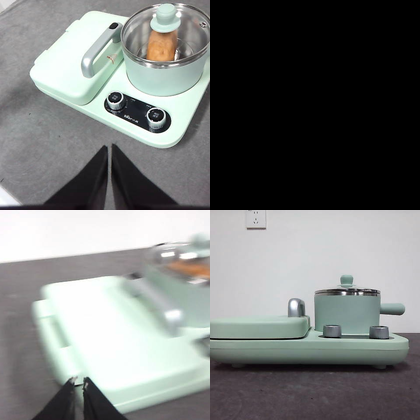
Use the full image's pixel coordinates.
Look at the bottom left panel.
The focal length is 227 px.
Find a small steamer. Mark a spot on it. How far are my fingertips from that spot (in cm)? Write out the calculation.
Where the fingertips would meet: pixel (81, 385), depth ~ 12.3 cm
Small steamer: pixel (190, 294), depth ~ 35.8 cm
Ahead = object depth - fingertip depth = 35.8 - 12.3 = 23.5 cm
Right of the fingertips ~ 17.3 cm
Down from the fingertips ~ -8.5 cm
Total distance = sqrt(ahead**2 + right**2 + down**2) = sqrt(23.5**2 + 17.3**2 + (-8.5)**2) = 30.4 cm
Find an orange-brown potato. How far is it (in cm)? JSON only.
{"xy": [195, 270], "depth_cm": 37.9}
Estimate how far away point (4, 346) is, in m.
0.421
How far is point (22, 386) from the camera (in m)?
0.356
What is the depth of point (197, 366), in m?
0.290
